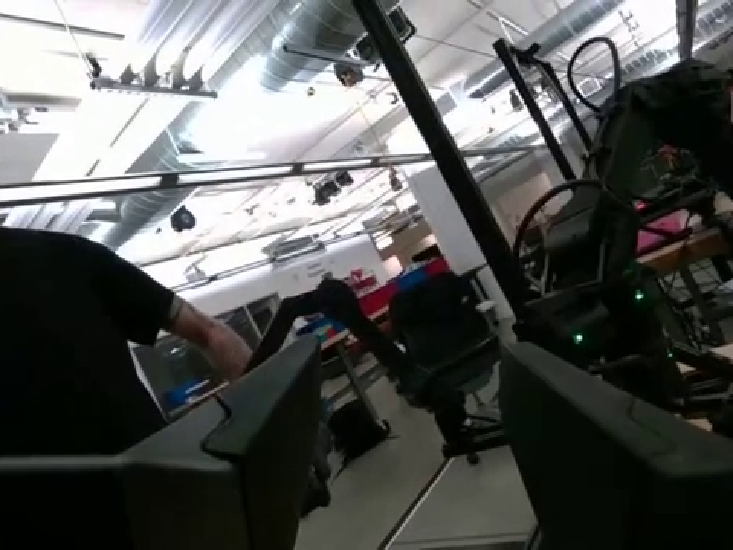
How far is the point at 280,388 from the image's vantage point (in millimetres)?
77

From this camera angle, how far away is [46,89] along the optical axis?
2.90m

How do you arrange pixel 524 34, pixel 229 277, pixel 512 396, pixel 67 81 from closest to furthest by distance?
pixel 512 396, pixel 67 81, pixel 524 34, pixel 229 277

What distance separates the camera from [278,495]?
0.246ft

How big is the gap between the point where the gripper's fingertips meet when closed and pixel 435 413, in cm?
87.2

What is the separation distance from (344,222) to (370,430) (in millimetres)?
2316

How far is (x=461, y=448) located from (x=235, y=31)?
94.94 inches

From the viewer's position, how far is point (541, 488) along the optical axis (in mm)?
86

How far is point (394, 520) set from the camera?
2.73 m

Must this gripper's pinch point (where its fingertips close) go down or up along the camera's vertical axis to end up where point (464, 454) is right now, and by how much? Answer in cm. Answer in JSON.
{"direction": "down", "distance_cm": 31.5}

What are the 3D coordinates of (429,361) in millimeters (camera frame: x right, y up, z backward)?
(409, -555, -3203)

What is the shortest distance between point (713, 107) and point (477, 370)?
2.71m

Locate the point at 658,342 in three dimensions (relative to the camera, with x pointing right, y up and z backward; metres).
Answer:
(0.250, -0.058, -0.421)

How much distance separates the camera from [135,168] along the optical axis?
3350 millimetres

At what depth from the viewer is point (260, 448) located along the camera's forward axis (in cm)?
6.5

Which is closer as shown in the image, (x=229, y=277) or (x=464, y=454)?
(x=464, y=454)

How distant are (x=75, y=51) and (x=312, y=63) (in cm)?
133.9

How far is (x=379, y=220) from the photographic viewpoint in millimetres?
5545

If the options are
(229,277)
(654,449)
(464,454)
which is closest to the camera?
(654,449)

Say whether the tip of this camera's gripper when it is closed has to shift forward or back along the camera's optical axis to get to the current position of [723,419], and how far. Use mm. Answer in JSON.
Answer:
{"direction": "forward", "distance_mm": 295}

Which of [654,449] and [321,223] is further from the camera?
[321,223]

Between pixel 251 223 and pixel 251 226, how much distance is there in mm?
33

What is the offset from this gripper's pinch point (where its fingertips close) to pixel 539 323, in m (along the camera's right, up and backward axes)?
(0.138, -0.023, -0.316)

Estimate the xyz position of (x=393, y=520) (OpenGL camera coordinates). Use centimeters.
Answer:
(14.9, -135.3, -273.8)

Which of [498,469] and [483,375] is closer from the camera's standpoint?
[498,469]

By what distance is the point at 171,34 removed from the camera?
2.34m
